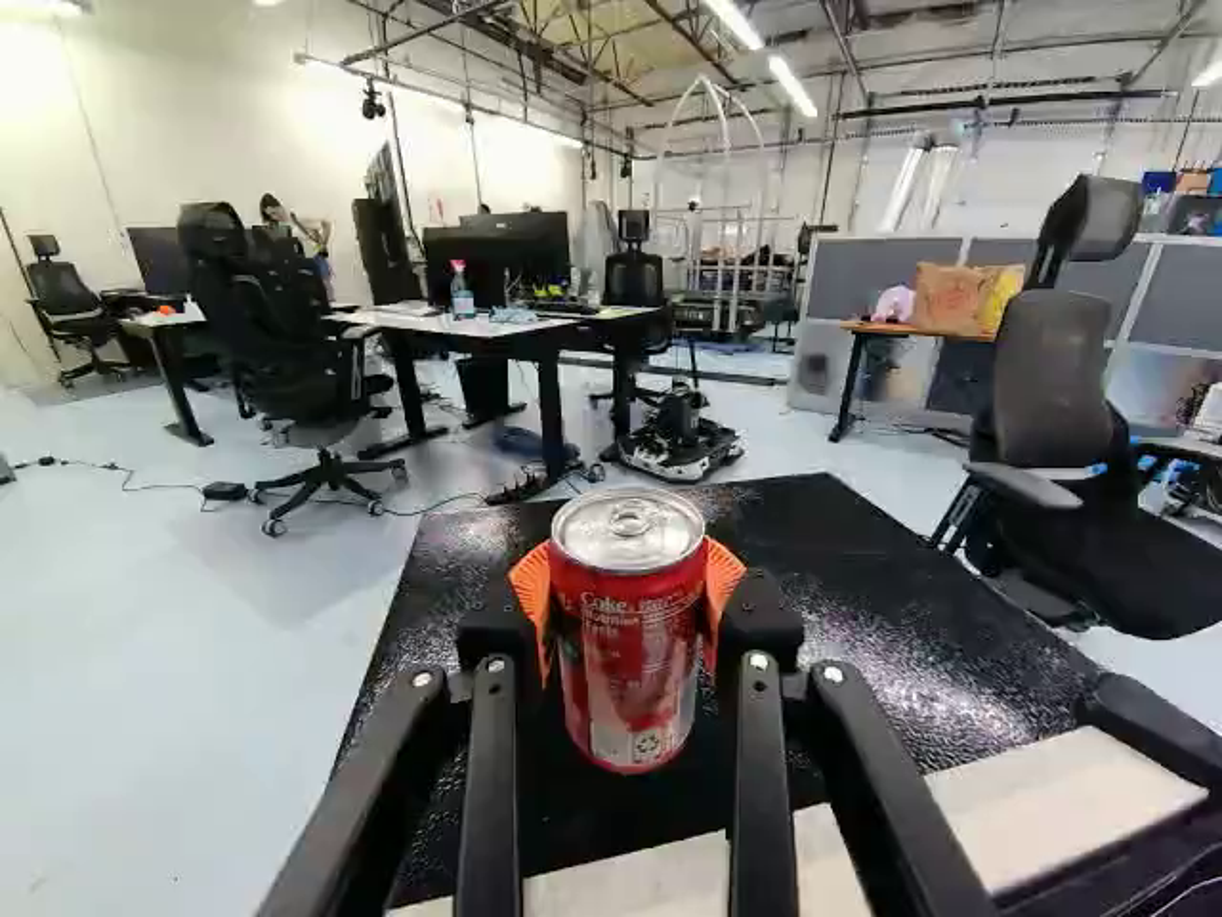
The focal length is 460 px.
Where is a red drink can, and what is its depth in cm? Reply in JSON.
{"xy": [625, 554], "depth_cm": 14.7}
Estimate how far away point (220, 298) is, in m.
1.455
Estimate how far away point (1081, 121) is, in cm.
513.4
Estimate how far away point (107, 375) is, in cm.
449.7
